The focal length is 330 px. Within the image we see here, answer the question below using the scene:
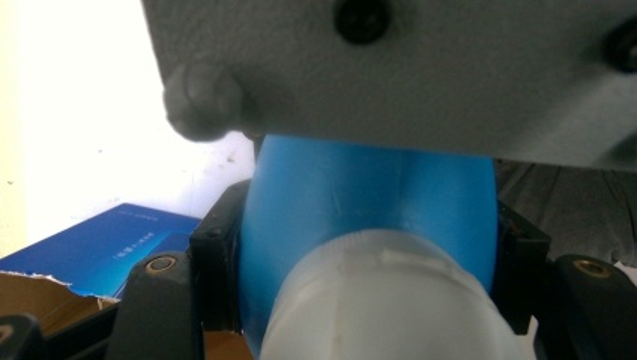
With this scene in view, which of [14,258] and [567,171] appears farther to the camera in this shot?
[567,171]

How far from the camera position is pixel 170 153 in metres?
0.374

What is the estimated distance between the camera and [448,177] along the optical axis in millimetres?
74

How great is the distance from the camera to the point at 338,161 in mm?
73

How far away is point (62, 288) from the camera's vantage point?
0.324 m

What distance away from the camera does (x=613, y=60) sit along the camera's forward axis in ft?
0.140

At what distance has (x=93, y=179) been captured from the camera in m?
0.391

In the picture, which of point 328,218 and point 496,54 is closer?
point 496,54

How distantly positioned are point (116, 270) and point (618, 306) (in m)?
0.311

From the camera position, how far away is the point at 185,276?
70mm

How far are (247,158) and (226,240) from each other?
299 mm

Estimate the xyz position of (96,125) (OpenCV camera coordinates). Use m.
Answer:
(-0.255, -0.064, 0.372)

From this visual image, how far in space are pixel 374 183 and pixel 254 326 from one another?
0.045 metres

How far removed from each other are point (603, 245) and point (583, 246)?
2.2 cm

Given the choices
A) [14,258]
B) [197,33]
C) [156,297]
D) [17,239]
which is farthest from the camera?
[17,239]

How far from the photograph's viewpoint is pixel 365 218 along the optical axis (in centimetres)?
7.0

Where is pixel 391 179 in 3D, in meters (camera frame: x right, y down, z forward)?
(0.016, 0.000, 0.071)

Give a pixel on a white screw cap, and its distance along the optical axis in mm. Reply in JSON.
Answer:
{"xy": [383, 299], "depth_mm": 53}
